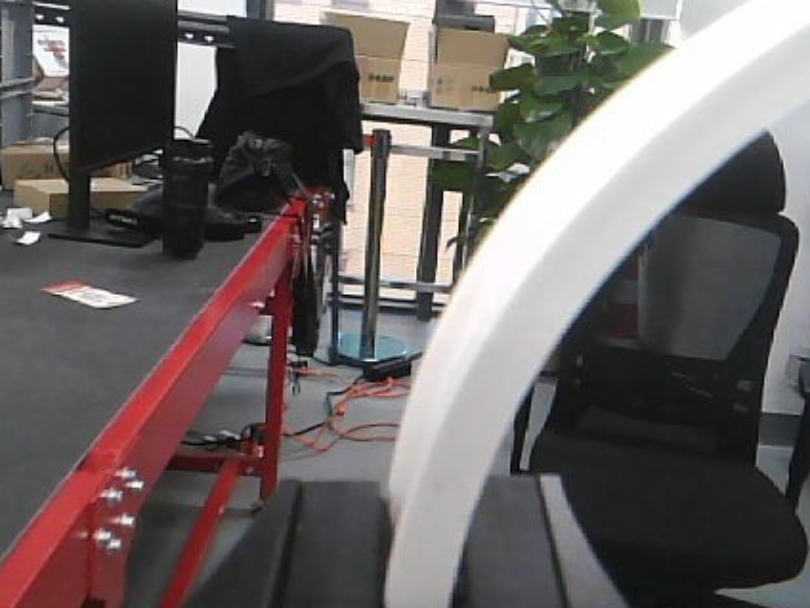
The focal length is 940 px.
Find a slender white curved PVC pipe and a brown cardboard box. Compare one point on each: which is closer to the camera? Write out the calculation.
Slender white curved PVC pipe: at (654, 142), depth ≈ 8.1 cm
Brown cardboard box: at (467, 56), depth ≈ 331.4 cm
Depths: 8.1 < 331.4
Closer to the camera: slender white curved PVC pipe
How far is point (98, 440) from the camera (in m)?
0.95
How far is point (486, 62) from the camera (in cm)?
331.4
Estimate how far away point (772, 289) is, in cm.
195.0
